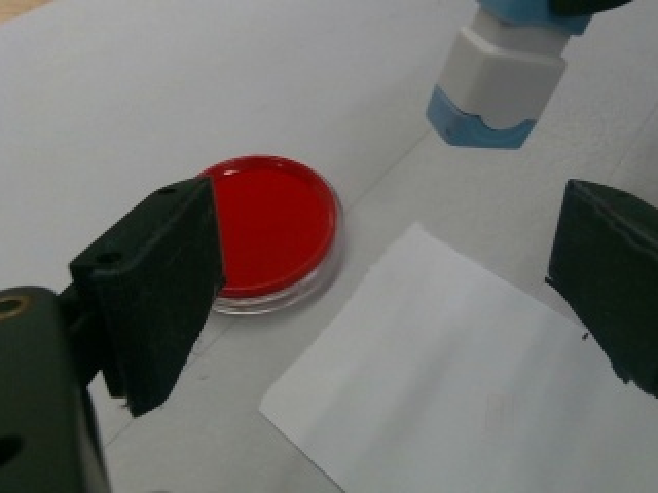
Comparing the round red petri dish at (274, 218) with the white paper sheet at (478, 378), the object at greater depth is the round red petri dish.
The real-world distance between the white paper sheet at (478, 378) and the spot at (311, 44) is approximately 23.4 centimetres.
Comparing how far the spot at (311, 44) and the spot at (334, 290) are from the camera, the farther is the spot at (311, 44).
